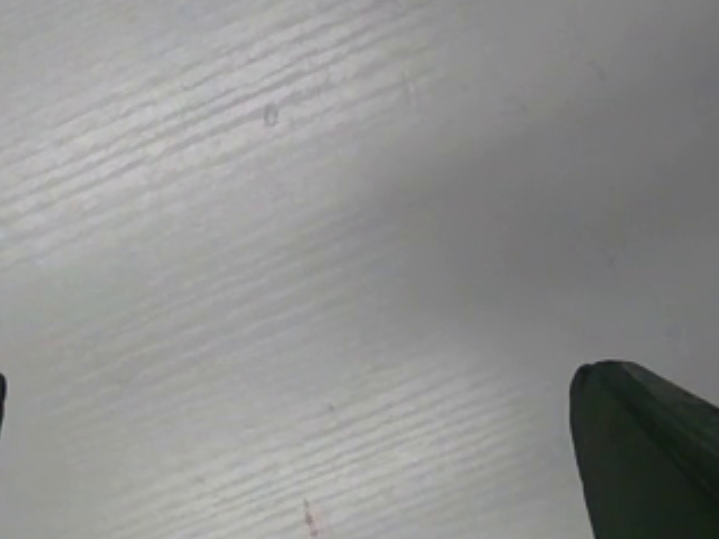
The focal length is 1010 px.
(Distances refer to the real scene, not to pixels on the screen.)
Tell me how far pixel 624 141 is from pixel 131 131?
0.128 meters

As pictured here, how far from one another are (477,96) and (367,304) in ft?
0.202

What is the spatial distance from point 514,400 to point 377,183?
0.068m

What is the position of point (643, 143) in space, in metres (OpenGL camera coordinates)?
(0.070, 0.031, -0.254)

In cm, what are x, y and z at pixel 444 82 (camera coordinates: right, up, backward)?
(2.1, 4.8, -25.6)

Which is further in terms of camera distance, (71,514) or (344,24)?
(71,514)

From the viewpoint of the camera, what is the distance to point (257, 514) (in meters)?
0.288

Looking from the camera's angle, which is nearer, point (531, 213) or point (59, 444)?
point (531, 213)

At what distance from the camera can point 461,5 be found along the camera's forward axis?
0.252 m

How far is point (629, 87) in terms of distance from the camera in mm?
251

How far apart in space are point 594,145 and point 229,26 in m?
0.098

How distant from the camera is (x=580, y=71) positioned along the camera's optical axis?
252 mm

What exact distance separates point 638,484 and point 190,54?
180 mm

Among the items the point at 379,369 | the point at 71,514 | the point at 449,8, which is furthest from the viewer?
the point at 71,514

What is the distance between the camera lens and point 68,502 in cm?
29.5

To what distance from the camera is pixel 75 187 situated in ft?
0.900

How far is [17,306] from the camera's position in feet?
0.931

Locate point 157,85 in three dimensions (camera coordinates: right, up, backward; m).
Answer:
(-0.054, 0.049, -0.266)

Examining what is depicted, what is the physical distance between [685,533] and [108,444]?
0.211 meters

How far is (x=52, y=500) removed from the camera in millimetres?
295

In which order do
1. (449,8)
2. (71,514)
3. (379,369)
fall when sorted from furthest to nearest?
(71,514) > (379,369) > (449,8)

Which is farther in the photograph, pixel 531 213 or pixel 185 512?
pixel 185 512

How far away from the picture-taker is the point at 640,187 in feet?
0.840
